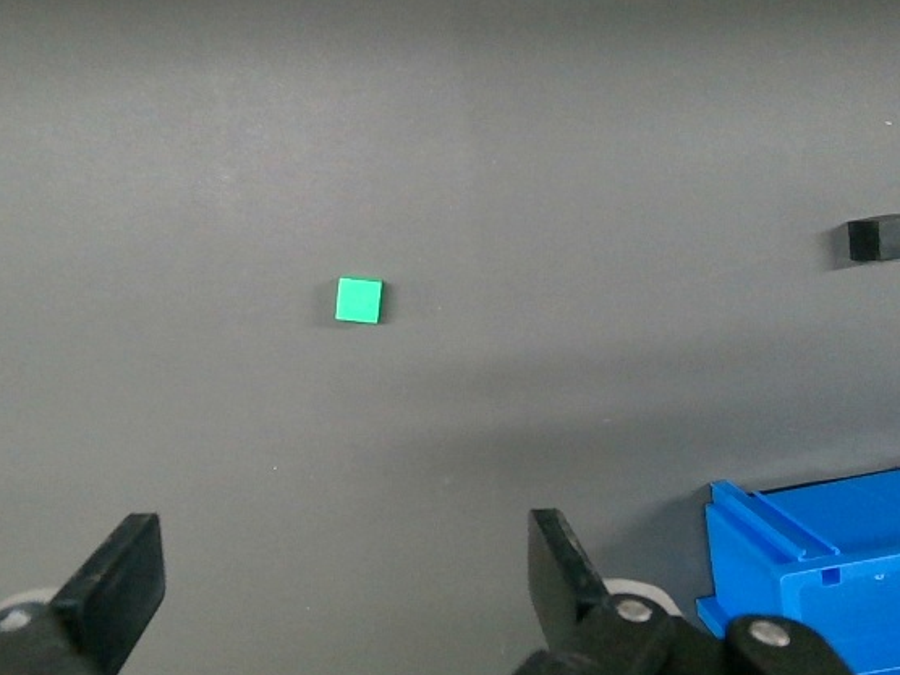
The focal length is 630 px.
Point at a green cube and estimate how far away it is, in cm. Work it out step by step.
Location: (358, 301)
Endpoints: (336, 297), (381, 302)
Size in the image = √((381 − 336)² + (302 − 297)²) = 45 px
Real size ≈ 3.9 cm
Distance from the camera = focal length × real size ÷ size in the image = 630 × 3.9 ÷ 45 = 54.6 cm
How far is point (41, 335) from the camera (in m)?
0.565
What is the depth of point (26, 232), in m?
0.553
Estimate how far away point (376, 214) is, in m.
0.553
